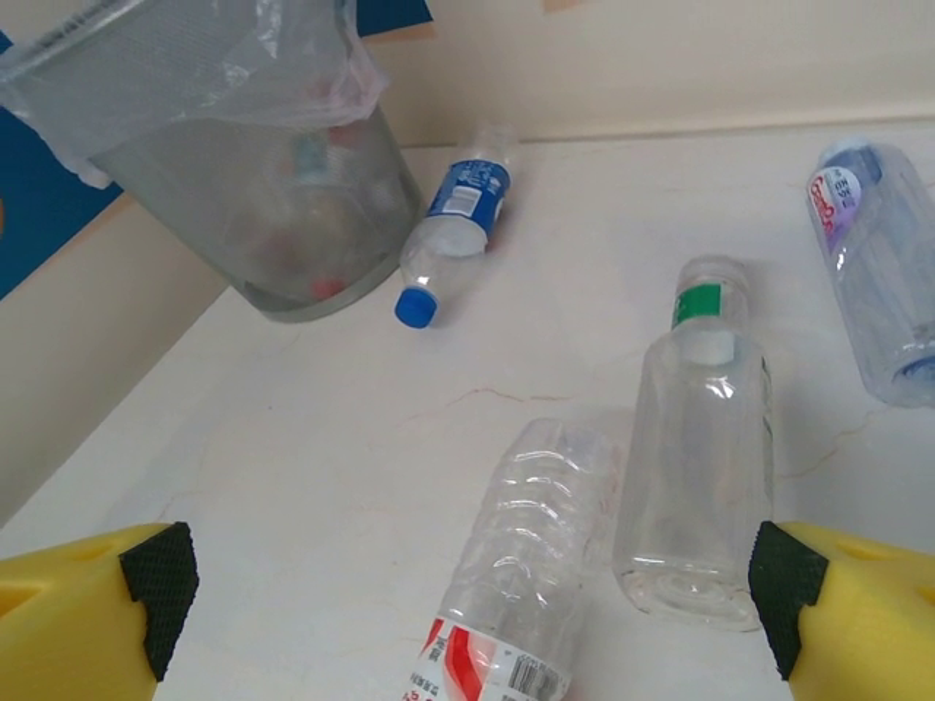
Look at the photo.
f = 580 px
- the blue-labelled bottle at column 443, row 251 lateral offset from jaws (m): 0.023 left
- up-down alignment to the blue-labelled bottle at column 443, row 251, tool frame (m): 0.072 down
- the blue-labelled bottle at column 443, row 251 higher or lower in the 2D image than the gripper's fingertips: higher
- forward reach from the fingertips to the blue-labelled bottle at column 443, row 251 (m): 0.402
